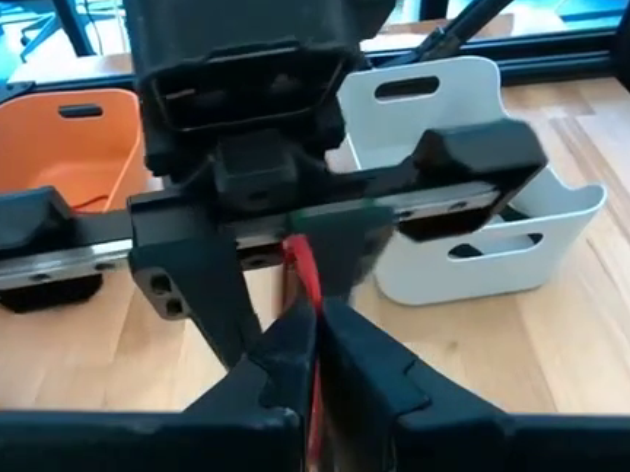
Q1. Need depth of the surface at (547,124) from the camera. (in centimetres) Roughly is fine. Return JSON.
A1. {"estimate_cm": 47}

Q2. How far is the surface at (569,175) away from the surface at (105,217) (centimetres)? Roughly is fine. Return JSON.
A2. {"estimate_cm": 39}

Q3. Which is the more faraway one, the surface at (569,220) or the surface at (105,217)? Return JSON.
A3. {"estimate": "surface at (569,220)"}

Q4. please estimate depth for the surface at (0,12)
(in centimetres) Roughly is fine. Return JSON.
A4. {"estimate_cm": 276}

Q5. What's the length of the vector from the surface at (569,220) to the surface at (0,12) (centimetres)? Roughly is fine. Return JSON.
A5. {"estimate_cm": 353}

